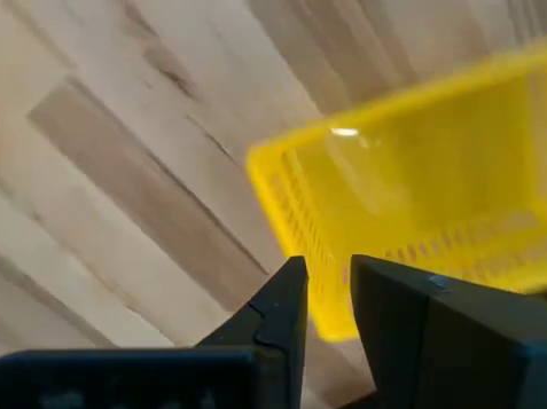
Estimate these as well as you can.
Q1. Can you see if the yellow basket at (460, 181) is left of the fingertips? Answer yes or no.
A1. No.

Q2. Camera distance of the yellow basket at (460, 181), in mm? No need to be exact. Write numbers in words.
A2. Two hundred twenty-five millimetres.

